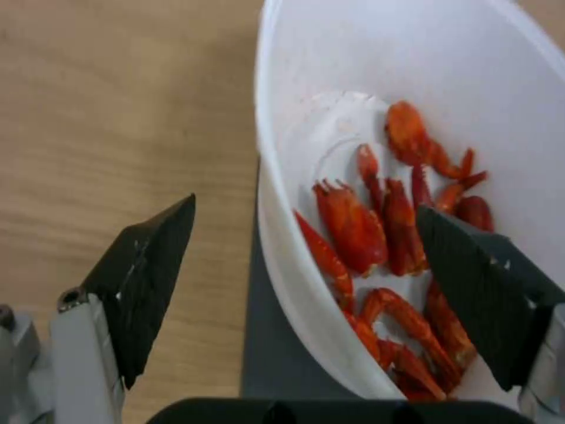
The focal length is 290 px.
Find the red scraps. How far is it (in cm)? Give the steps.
Position in the image: (354, 230)
Opposite edges: (329, 234), (375, 212)
Apparent size = sqrt((375 - 329)^2 + (234 - 212)^2) = 51 px
Actual size ≈ 3.3 cm
Depth = focal length * actual size / apparent size = 290 * 3.3 / 51 = 18.8 cm
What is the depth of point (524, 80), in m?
0.206
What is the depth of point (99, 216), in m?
0.179
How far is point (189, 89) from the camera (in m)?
0.228
